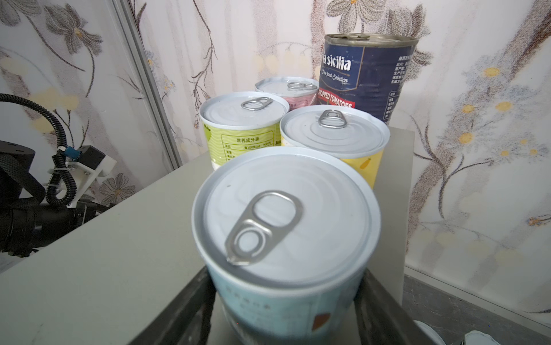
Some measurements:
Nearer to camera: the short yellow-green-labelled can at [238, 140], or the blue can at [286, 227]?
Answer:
blue can
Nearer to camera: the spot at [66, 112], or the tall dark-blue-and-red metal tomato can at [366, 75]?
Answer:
tall dark-blue-and-red metal tomato can at [366, 75]
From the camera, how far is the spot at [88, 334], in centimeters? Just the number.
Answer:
9.5
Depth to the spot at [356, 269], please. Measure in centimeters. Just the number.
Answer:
6.0
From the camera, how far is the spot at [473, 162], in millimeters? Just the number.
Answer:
352
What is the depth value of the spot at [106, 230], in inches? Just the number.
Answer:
5.6
